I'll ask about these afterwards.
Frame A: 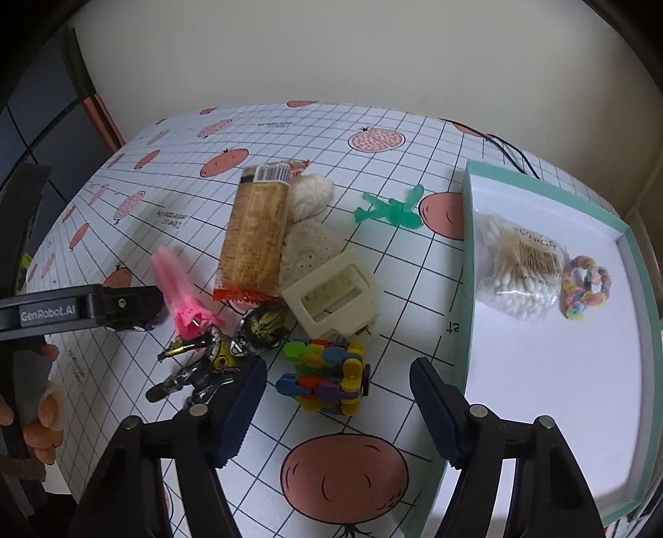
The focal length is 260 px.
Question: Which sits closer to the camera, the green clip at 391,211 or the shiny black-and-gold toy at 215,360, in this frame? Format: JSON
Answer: {"estimate": "shiny black-and-gold toy"}

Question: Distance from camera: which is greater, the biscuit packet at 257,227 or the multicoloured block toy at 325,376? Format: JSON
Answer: {"estimate": "biscuit packet"}

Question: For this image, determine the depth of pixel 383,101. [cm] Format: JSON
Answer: {"estimate_cm": 36.2}

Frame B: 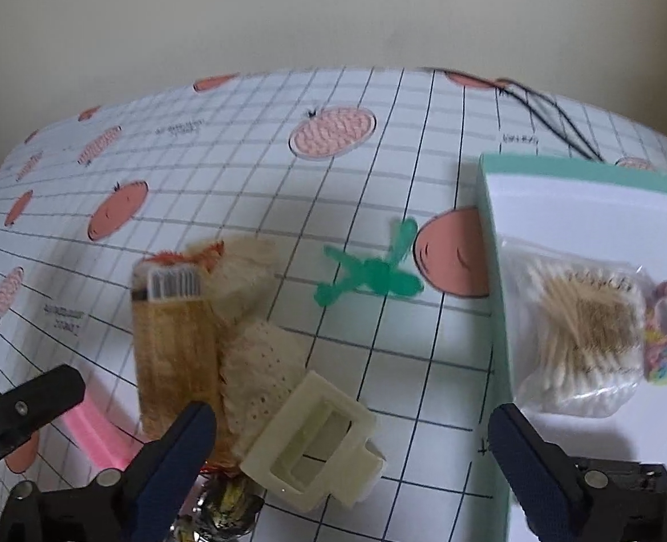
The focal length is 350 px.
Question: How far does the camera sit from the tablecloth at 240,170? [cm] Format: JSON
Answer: {"estimate_cm": 25.4}

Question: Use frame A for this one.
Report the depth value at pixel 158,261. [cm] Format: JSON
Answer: {"estimate_cm": 17.7}

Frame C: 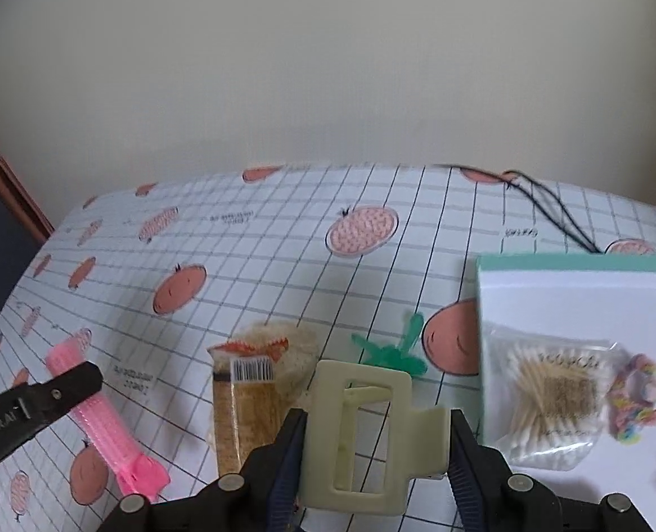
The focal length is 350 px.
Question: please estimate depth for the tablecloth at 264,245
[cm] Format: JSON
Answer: {"estimate_cm": 34.6}

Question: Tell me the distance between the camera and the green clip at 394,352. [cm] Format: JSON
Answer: {"estimate_cm": 21.4}

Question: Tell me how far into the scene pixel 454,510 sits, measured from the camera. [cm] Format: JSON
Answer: {"estimate_cm": 14.5}

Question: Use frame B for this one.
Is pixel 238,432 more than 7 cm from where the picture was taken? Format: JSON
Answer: {"estimate": true}

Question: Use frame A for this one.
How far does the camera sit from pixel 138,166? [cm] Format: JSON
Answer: {"estimate_cm": 36.5}

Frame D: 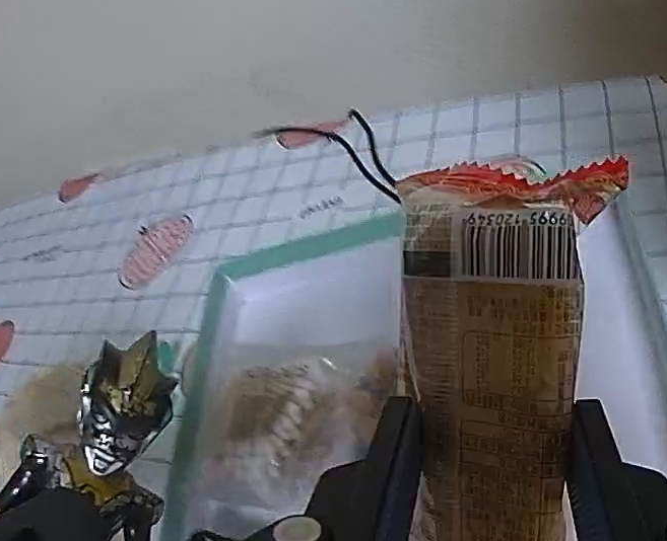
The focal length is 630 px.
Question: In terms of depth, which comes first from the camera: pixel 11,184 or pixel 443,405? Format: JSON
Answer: {"estimate": "pixel 443,405"}

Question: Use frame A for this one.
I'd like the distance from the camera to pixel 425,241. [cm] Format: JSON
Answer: {"estimate_cm": 18.3}

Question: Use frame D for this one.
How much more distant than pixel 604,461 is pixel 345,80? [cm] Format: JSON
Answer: {"estimate_cm": 43.3}

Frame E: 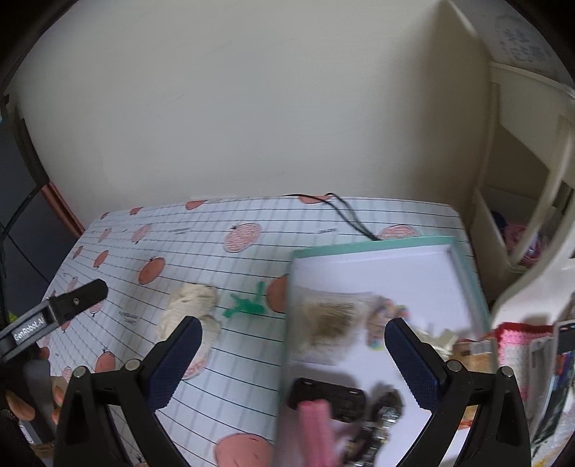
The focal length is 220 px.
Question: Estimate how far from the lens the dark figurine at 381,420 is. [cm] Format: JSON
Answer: {"estimate_cm": 13.5}

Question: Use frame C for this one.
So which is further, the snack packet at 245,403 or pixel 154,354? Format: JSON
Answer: {"estimate": "pixel 154,354"}

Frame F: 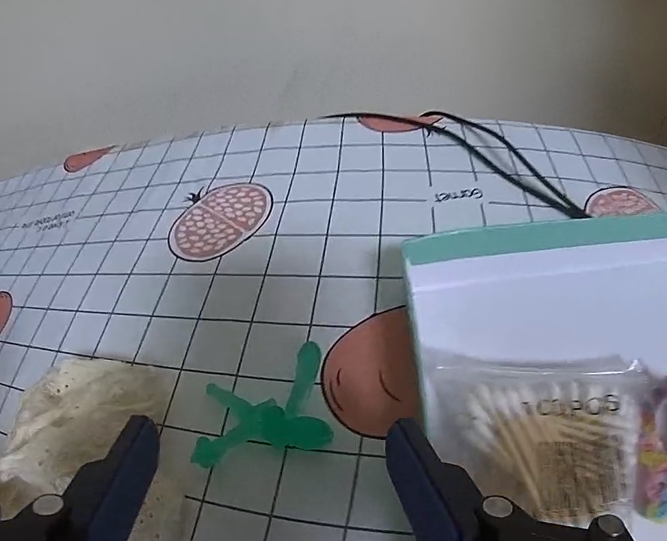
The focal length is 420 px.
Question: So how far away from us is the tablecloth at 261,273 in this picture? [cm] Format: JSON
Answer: {"estimate_cm": 21.6}

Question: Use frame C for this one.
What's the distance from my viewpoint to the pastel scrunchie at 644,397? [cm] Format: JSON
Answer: {"estimate_cm": 12.1}

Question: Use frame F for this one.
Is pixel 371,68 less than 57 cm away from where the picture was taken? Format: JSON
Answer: {"estimate": true}

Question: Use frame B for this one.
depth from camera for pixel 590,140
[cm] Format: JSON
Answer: {"estimate_cm": 21.6}

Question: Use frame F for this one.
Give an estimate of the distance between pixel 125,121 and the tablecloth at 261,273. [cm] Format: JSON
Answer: {"estimate_cm": 31.9}

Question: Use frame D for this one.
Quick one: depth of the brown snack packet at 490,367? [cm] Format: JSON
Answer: {"estimate_cm": 10.9}

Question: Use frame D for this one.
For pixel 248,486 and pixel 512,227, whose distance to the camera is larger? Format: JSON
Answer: {"estimate": "pixel 248,486"}

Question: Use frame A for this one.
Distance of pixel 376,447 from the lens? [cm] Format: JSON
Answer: {"estimate_cm": 12.0}

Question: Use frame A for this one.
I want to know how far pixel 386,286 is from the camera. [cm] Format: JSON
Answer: {"estimate_cm": 16.9}

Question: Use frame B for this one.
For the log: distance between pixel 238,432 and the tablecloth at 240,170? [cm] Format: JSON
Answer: {"estimate_cm": 19.3}

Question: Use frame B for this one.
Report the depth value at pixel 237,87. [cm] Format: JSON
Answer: {"estimate_cm": 33.6}

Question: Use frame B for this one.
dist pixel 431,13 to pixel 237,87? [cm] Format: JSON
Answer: {"estimate_cm": 22.3}

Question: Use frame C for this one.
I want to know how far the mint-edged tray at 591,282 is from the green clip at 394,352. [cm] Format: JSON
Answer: {"estimate_cm": 16.0}

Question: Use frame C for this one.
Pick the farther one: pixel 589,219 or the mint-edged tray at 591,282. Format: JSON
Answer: {"estimate": "pixel 589,219"}

